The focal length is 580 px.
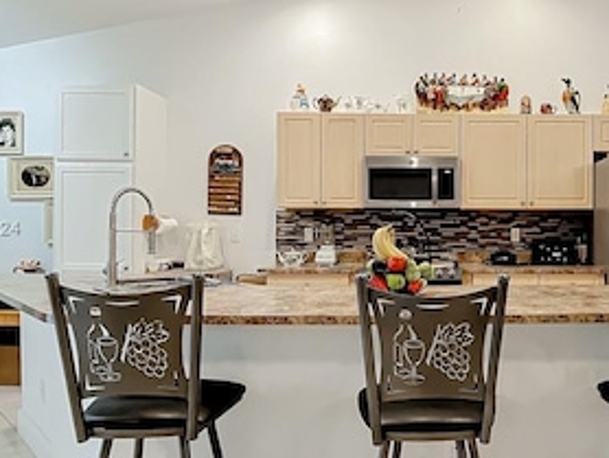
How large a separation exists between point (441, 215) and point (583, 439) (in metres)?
2.86

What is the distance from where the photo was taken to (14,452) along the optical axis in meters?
3.42

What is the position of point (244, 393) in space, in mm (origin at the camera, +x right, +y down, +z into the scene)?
(-171, 544, 2031)

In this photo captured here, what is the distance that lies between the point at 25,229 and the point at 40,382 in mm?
2410

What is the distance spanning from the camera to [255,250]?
16.3ft

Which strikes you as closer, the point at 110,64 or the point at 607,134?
the point at 607,134

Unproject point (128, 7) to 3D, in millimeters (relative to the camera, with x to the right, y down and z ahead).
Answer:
(-1236, -1664, 4822)

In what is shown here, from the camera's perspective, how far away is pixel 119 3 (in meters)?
4.71

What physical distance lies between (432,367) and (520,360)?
1.85 feet

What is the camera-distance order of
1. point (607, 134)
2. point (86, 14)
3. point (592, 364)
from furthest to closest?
point (86, 14) > point (607, 134) > point (592, 364)

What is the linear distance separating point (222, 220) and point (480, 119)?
2231 mm

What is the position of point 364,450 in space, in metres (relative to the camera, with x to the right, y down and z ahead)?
(0.23, 0.78, 2.07)

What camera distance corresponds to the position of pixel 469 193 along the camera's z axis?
4276 mm

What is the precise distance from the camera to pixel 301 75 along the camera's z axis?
4885 mm

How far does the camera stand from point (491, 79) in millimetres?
4505

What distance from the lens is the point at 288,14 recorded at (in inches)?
194

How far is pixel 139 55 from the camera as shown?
516cm

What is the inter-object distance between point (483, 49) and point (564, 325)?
329 centimetres

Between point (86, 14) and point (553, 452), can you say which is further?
point (86, 14)

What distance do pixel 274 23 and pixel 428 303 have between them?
156 inches

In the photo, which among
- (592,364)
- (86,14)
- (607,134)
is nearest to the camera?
(592,364)

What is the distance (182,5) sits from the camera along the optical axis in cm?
492
